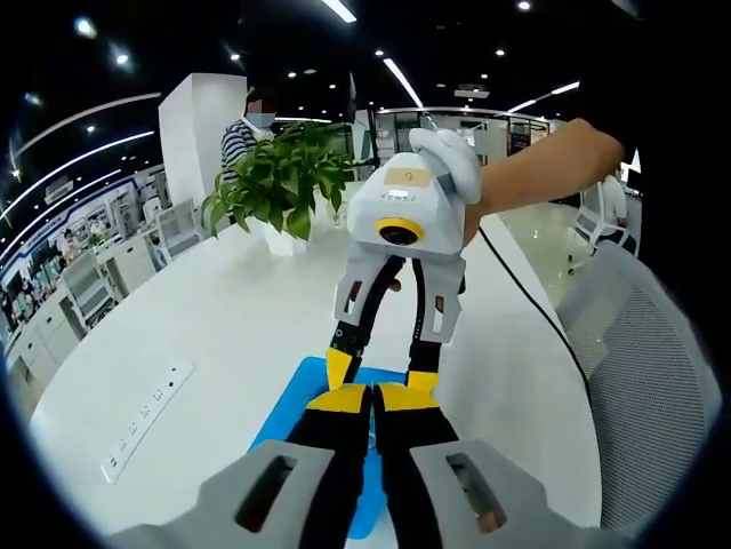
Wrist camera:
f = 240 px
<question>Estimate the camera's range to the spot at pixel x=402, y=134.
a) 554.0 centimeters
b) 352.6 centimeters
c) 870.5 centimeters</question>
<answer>a</answer>
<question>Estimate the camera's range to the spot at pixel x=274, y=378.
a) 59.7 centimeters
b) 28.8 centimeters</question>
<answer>b</answer>
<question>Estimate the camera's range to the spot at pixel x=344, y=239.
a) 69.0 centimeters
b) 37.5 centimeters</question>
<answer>a</answer>
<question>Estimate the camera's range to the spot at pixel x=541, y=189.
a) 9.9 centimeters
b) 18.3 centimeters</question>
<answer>b</answer>
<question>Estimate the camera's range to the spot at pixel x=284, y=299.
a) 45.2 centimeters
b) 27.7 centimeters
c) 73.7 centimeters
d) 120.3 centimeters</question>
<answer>a</answer>
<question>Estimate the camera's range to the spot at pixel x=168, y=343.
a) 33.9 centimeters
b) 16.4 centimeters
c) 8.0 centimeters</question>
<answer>a</answer>
